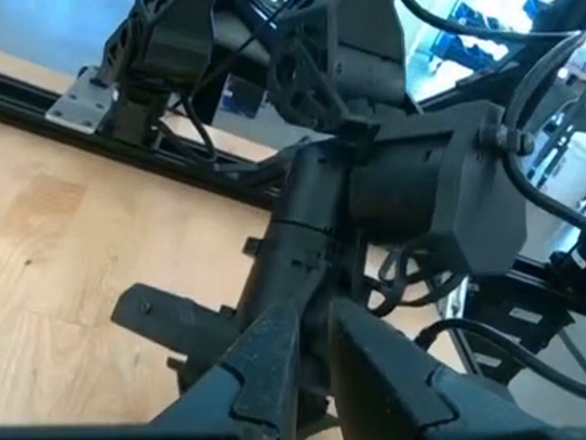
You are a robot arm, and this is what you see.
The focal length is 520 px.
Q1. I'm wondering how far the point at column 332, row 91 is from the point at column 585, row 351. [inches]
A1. Just about 112.7 in.

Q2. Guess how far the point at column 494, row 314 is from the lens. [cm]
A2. 66.9 cm, roughly.

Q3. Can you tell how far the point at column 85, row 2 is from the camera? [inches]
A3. Looks like 147.3 in.

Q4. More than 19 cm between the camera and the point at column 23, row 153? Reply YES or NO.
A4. YES

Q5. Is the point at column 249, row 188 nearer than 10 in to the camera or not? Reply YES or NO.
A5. NO

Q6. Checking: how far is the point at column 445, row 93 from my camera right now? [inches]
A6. About 21.1 in from the camera.

